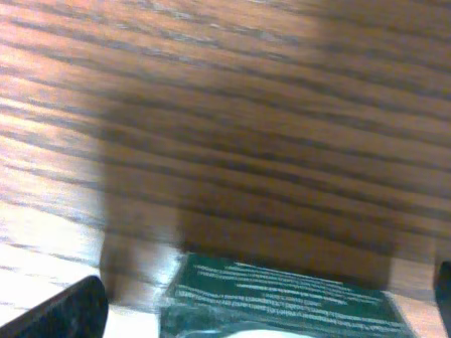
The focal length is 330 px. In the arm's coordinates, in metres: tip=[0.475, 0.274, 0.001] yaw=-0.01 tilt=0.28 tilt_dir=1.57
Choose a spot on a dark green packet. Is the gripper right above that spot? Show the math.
Dark green packet: pixel (247, 312)
Where the gripper would land: (262, 299)
Error right in the picture ≈ -0.003 m
Error up in the picture ≈ 0.007 m (measured parallel to the ground, though from here the point appears below the landing spot)
Picture right, in the arm's axes = (cos(yaw), sin(yaw)) = (cos(-0.01), sin(-0.01)) = (1.000, -0.010)
Picture up, in the arm's axes = (-sin(yaw), cos(yaw)) = (0.010, 1.000)
Move = error right × picture right + error up × picture up = -0.003 × (1.000, -0.010) + 0.007 × (0.010, 1.000) = (-0.003, 0.007) m
New position = tip + move = (0.475, 0.274) + (-0.003, 0.007) = (0.472, 0.281) m
Length of the move = √((-0.003)² + 0.007²) = 0.008 m
Lined up (within 0.02 m)? 0.008 < 0.02, so yes
